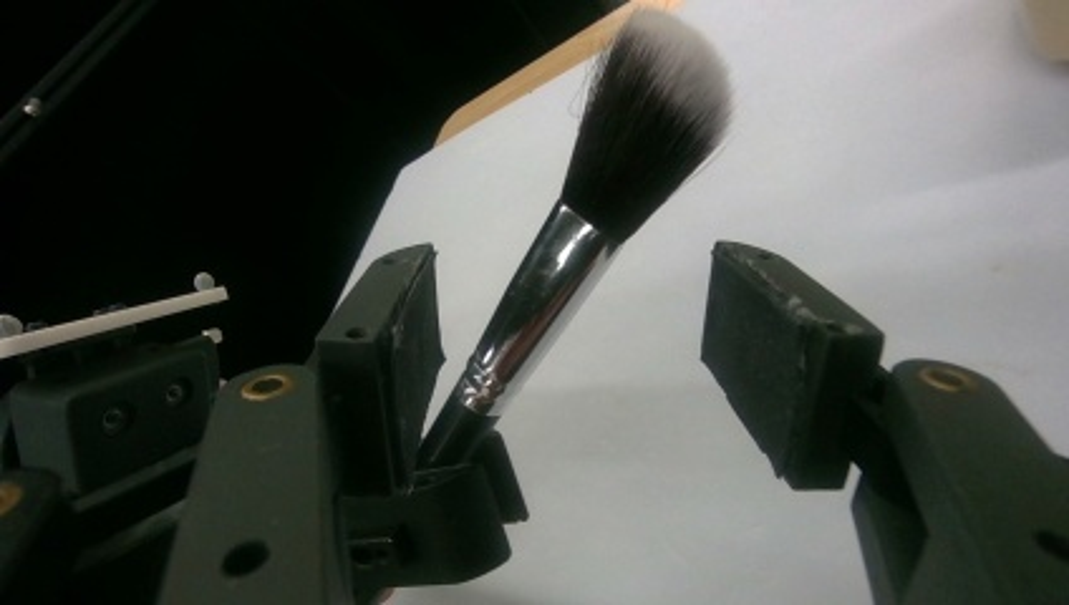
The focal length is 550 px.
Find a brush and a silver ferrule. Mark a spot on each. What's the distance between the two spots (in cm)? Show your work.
Brush: pixel (659, 97), depth ≈ 9.0 cm
Silver ferrule: pixel (568, 255), depth ≈ 10.4 cm
Gap across the image ≈ 2.9 cm
Depth gap = 10.4 − 9.0 = 1.4 cm
Total distance = √(gap across the image² + depth gap²) = √(2.9² + 1.4²) = 3.2 cm
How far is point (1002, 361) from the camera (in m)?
0.154
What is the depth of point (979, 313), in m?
0.164
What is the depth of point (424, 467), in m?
0.121
